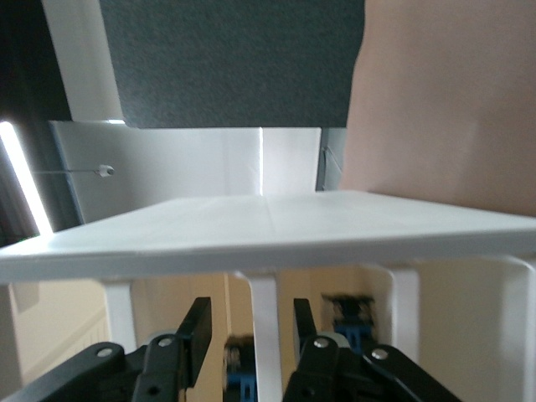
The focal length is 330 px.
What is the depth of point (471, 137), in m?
0.24
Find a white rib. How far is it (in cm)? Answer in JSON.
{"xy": [264, 336], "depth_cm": 14.6}
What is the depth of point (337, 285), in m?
0.23
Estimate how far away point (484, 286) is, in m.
0.19
